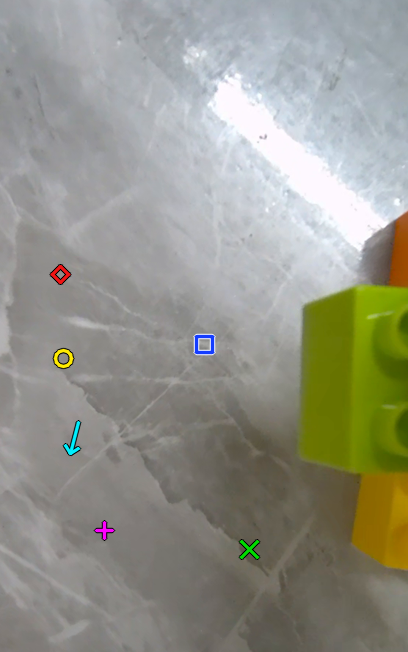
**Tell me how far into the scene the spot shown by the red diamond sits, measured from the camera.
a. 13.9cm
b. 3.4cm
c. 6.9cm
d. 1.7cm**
a

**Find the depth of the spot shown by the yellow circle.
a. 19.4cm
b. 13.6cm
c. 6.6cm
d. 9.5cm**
b

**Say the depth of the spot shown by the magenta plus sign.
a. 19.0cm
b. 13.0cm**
b

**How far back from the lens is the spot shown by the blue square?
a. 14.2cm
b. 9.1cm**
a

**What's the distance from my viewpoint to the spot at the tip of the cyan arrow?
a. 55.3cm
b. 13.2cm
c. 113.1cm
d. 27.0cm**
b

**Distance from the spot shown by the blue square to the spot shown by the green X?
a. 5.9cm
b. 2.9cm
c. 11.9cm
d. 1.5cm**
a

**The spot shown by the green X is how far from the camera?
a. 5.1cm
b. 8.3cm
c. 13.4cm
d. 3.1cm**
c

